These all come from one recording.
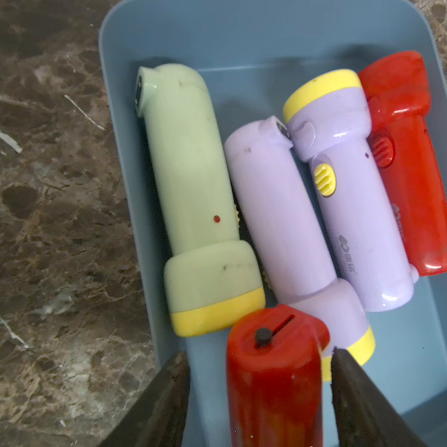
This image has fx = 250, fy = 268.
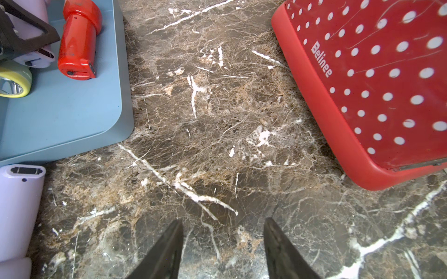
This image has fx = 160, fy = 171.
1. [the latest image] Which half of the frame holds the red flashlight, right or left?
Left.
